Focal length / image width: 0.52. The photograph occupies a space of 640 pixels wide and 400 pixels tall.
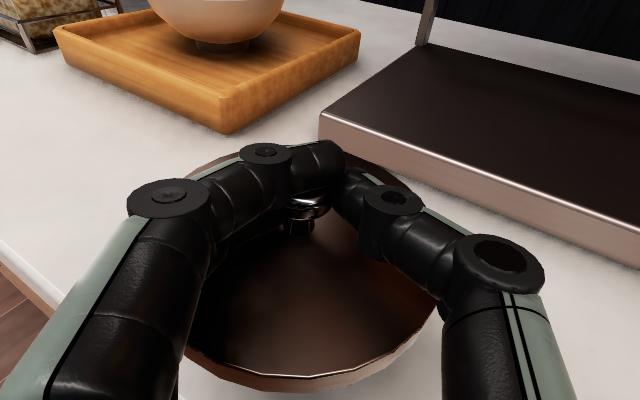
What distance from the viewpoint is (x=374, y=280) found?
0.400ft

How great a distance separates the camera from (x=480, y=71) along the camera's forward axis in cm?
38.1

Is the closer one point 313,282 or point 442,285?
point 442,285

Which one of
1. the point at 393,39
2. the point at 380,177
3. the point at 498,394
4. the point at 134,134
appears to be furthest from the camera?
the point at 393,39

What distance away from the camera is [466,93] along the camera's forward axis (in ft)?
1.09

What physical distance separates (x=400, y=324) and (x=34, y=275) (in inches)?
7.76

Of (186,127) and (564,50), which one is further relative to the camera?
(564,50)

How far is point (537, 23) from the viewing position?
1.52 meters

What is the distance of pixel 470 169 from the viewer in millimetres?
240

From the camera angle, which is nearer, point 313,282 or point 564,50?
point 313,282

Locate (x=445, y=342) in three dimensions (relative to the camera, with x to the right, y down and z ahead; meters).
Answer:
(0.026, 0.030, 0.071)

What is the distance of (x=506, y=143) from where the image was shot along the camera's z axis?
0.27m

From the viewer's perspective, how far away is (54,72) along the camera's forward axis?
370 millimetres

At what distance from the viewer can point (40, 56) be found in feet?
1.31

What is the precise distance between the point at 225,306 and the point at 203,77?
0.29m

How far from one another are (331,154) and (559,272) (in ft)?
0.62

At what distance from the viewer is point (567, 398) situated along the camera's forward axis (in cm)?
5.4

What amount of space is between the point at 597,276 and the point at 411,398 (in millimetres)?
151

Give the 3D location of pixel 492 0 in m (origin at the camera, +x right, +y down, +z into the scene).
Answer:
(0.792, -0.916, 1.560)

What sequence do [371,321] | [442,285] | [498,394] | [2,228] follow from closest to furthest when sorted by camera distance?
[498,394], [442,285], [371,321], [2,228]

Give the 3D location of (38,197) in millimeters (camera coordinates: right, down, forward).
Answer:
(-189, -2, 228)

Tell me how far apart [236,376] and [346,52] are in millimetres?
396

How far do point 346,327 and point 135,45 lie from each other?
0.41 meters
